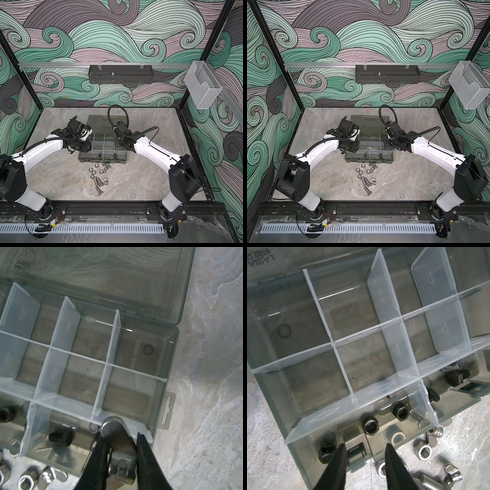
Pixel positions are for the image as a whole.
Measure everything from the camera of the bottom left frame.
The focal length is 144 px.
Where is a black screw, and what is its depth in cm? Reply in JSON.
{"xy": [60, 436], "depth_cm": 20.6}
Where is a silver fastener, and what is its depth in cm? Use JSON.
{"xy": [111, 428], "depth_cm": 8.3}
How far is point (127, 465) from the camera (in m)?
0.07
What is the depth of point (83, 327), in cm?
23.5
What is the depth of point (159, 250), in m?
0.24
